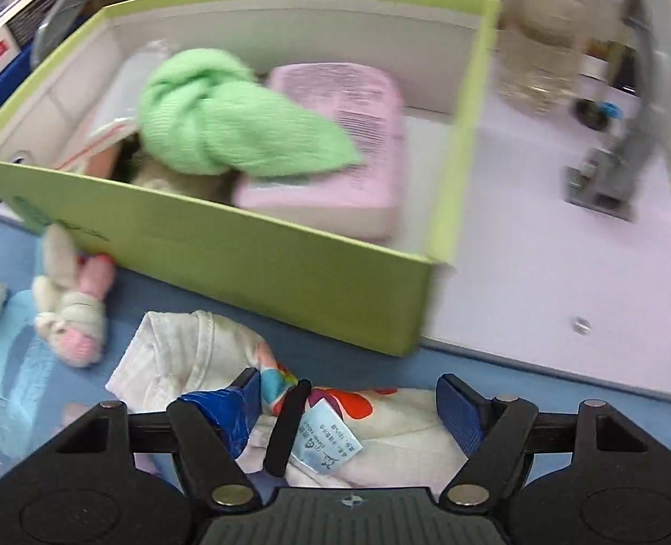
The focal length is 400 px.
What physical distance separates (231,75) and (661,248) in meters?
0.261

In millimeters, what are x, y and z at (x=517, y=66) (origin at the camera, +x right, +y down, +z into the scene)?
(120, -138, 222)

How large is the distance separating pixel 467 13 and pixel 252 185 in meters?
0.144

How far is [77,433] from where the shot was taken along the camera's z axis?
0.225 feet

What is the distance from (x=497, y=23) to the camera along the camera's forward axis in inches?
8.22

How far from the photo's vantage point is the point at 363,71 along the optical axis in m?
0.214

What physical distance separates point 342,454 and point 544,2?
0.255 m

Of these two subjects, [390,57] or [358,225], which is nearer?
[358,225]

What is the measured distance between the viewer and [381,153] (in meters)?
0.188

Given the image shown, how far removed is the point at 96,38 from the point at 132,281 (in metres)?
0.203

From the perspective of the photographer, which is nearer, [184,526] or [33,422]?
[184,526]

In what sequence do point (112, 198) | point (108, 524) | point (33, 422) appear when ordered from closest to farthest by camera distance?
point (108, 524)
point (112, 198)
point (33, 422)

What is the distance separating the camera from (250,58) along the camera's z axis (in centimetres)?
24.5

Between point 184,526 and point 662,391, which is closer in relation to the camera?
point 184,526

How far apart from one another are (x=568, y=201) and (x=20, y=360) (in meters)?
0.373

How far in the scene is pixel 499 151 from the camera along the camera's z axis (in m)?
0.223

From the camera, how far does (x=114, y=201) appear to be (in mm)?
133

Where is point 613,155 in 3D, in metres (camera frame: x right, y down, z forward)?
(0.142, -0.061, 0.163)

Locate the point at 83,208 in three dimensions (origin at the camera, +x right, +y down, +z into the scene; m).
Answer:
(-0.113, -0.029, 0.153)

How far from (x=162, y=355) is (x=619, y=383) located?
21.5cm

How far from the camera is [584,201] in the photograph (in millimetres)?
201

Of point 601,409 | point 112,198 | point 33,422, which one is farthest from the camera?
point 33,422

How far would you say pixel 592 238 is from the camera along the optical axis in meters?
0.190
